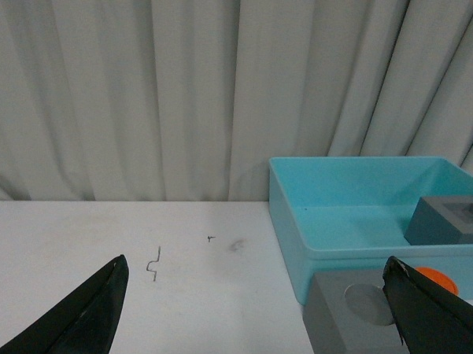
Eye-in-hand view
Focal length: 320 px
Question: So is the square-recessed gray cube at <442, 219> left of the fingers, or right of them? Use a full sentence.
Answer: To reach the square-recessed gray cube at <442, 219>, the hand has to go right.

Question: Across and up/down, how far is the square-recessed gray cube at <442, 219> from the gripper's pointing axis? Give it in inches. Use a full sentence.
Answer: In the gripper's own frame, pointing the fingers straight at the square-recessed gray cube at <442, 219> calls for a shift of 11.7 inches right and 6.9 inches down.

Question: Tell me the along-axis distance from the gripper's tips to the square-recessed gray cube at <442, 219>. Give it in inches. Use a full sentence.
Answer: The approach-axis offset between the TCP and the square-recessed gray cube at <442, 219> is 10.8 inches.

